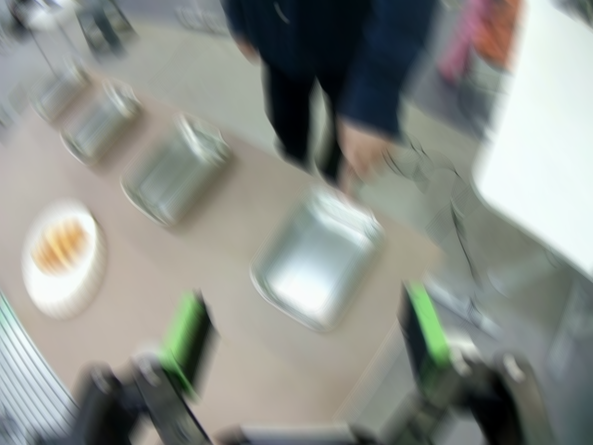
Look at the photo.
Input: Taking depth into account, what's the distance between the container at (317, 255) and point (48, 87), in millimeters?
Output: 902 mm.
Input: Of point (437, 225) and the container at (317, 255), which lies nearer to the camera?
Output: The container at (317, 255).
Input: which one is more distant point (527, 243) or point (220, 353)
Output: Point (527, 243).
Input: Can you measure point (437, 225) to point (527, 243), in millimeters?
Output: 509 mm.
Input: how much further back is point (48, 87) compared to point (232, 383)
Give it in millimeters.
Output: 255 mm.
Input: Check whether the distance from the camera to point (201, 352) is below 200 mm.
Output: Yes.
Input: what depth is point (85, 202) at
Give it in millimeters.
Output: 606 mm.
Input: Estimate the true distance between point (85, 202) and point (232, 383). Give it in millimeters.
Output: 474 mm.
